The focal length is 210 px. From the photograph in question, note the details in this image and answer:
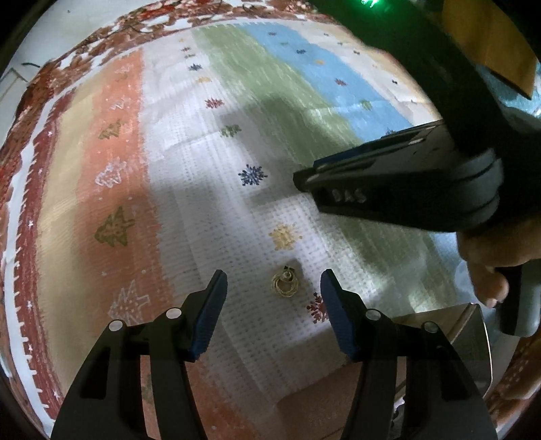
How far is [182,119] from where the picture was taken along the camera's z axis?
0.626 feet

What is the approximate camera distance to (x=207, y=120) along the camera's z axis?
7.59 inches

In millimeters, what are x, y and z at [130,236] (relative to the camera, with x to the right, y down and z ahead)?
(-118, 10, 141)

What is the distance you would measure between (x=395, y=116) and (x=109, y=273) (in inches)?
15.09

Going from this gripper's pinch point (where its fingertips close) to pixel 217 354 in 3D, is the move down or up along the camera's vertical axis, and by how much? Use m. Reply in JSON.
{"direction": "down", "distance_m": 0.052}

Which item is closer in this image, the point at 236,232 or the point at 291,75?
the point at 236,232

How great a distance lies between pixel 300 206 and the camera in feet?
0.543

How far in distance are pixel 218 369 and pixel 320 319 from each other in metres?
0.079

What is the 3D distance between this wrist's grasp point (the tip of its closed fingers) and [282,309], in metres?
0.025

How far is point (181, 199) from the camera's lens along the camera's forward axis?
0.158 m

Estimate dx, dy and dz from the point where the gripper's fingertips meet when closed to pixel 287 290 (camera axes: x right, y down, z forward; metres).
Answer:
(0.010, 0.012, 0.010)

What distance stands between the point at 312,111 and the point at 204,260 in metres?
0.196

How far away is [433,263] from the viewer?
158 mm

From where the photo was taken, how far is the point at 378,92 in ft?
0.833

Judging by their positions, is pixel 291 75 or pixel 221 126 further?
pixel 291 75

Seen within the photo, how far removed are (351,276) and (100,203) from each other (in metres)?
0.234

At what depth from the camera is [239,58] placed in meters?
0.254

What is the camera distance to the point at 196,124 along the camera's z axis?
0.190m

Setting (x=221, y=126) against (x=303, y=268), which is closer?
(x=303, y=268)

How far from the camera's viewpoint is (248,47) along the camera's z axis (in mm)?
273

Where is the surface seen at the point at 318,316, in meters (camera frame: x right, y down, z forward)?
(0.031, 0.065, 0.134)

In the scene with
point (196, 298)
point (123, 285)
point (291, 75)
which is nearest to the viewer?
point (196, 298)

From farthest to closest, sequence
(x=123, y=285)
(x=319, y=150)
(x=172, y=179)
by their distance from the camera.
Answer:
(x=319, y=150)
(x=172, y=179)
(x=123, y=285)

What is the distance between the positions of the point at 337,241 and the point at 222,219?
90mm

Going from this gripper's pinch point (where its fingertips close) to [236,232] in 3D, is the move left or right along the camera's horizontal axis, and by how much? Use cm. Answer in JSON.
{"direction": "left", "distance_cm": 2.7}

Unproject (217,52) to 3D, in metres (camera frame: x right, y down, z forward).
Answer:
(-0.097, -0.296, 0.260)

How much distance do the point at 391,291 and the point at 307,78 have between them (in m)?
0.287
